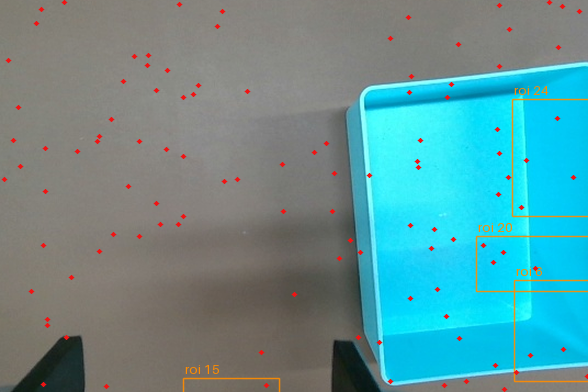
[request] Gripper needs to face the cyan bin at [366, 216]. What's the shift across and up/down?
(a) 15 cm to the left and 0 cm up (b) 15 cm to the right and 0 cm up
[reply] b
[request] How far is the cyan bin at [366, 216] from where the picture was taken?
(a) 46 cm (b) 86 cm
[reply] a
